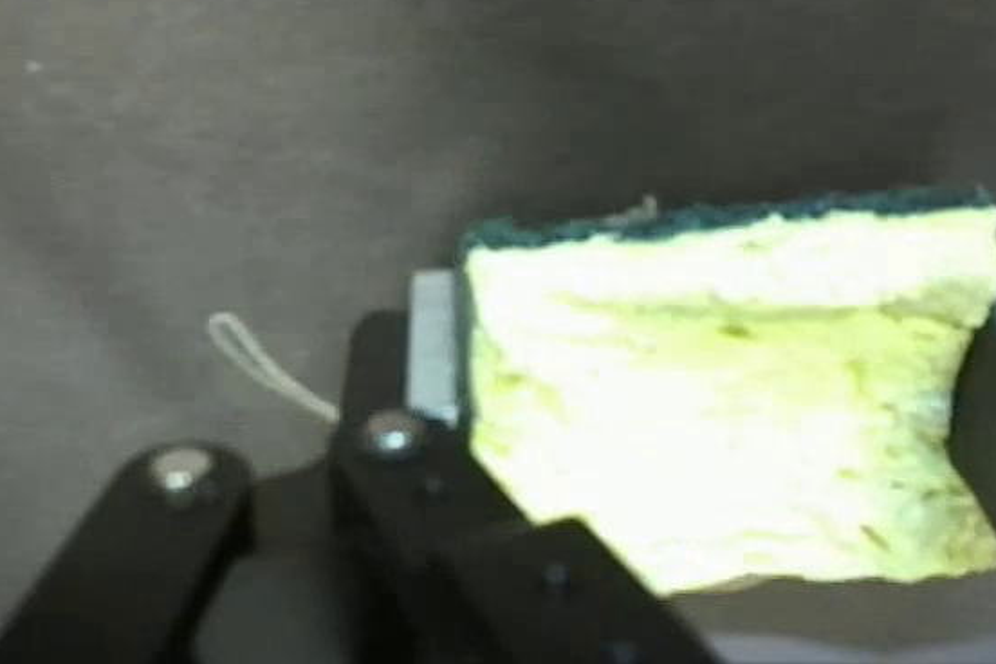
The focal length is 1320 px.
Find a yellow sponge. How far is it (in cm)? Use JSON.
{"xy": [744, 387], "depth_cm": 15.4}
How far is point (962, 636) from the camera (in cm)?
18.5
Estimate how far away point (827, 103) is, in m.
0.162
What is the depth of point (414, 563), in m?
0.105
